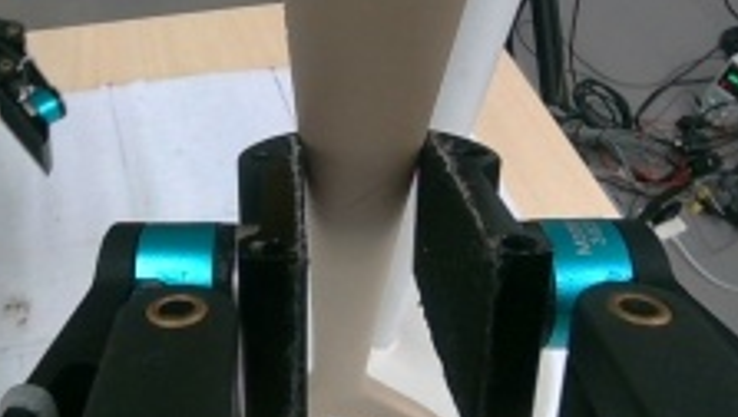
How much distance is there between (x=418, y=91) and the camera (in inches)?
3.48

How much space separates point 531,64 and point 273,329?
1.659 m

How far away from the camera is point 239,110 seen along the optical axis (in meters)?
0.536

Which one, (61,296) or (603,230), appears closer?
(603,230)

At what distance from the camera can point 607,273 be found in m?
0.080

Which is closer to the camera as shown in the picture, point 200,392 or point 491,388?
point 200,392

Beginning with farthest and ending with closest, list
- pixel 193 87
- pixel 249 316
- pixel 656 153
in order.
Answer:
pixel 656 153 → pixel 193 87 → pixel 249 316

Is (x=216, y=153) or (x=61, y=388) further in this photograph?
(x=216, y=153)

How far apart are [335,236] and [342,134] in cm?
3.2

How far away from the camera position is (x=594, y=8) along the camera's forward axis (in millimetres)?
1872

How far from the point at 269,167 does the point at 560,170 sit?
0.505 meters

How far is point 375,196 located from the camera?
110 millimetres

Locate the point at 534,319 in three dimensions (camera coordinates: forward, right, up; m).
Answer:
(0.079, 0.017, -0.012)

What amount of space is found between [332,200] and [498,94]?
526 millimetres

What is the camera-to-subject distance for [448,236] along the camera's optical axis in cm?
9.4

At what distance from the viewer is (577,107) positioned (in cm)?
153.2

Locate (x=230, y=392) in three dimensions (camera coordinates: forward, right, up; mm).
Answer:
(57, -11, -14)

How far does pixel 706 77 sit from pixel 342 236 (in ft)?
6.039

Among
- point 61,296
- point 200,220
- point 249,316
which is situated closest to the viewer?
point 249,316

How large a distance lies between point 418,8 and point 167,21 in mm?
578

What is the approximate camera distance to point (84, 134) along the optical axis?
1.628 feet

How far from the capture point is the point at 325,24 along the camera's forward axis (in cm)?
7.8

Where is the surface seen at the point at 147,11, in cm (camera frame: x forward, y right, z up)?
(155.5, -50.1, 44.4)
